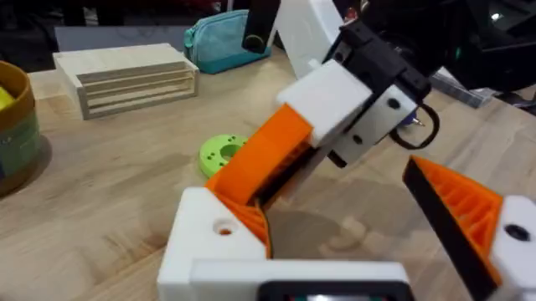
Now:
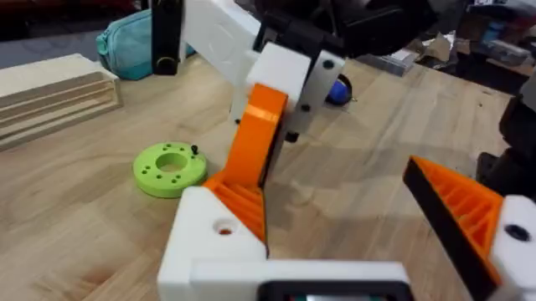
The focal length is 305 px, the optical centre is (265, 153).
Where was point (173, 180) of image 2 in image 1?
hidden
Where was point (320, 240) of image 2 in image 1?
[366, 256]
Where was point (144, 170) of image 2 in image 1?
[209, 156]
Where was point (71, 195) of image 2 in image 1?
[144, 166]
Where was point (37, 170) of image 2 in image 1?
[119, 140]
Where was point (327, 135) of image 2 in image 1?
[387, 154]
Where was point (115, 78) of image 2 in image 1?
[196, 69]
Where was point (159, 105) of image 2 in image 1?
[229, 100]
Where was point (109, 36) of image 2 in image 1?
[196, 31]
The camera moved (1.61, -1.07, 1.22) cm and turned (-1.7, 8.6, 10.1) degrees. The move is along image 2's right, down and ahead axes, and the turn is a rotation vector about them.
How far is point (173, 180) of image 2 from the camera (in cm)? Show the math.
Same point in image 1: hidden, so can't triangulate
Depth by eye ≈ 35.9 cm
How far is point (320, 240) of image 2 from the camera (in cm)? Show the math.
Same point in image 1: (366, 256)
Lens distortion: small
Corrected for the turn = (366, 256) rotated by (1.7, -8.6, -10.1) degrees = (332, 228)
Shift in x = 332 - 320 = 12 px
Pixels from centre = 332 - 265 = 67 px
Depth = (focal length × move right - pixels from centre × move ahead) / shift = (305 × 1.61 - 67 × 1.22) / 12 = (491.05 - 81.74) / 12 = 409.31 / 12 = 34.1 cm
